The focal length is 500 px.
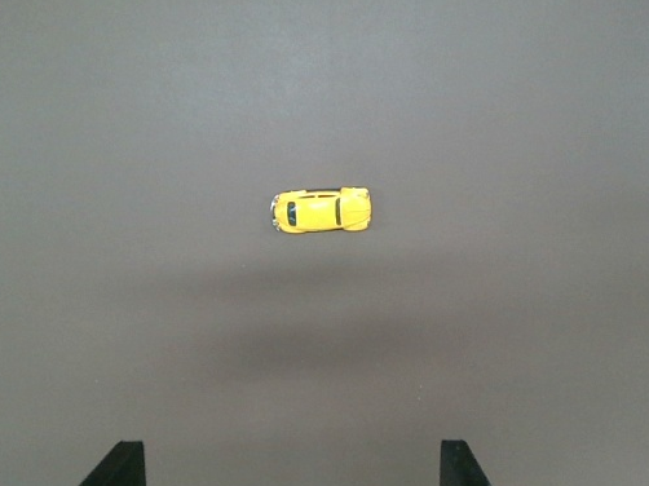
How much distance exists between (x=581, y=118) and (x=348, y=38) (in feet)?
0.883

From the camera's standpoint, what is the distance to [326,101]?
0.537m

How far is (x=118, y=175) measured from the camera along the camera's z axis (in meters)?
0.543

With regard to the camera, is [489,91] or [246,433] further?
[246,433]

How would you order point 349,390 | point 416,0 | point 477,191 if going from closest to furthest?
point 416,0
point 477,191
point 349,390

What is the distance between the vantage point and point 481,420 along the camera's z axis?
24.42 inches

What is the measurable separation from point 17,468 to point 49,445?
53 mm

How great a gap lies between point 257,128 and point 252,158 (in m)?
0.032

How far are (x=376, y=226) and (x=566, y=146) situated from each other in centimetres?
22.8

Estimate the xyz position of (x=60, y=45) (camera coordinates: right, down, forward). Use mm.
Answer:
(-270, -201, 515)

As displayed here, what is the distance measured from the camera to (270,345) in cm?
59.0

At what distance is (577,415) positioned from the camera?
624 millimetres

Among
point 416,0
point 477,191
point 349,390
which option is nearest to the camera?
point 416,0

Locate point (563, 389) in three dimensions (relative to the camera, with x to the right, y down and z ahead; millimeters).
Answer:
(298, 183, 616)

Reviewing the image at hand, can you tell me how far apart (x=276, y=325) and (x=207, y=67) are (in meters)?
0.292

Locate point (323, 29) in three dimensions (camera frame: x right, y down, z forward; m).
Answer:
(-0.001, -0.221, 0.522)

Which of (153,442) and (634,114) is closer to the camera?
(634,114)

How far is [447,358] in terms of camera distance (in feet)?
1.974

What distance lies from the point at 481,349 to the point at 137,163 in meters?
0.450

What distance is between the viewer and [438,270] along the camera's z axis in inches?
22.81

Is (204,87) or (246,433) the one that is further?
(246,433)

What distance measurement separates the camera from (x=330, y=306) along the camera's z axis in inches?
22.96

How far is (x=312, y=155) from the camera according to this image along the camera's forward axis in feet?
1.798
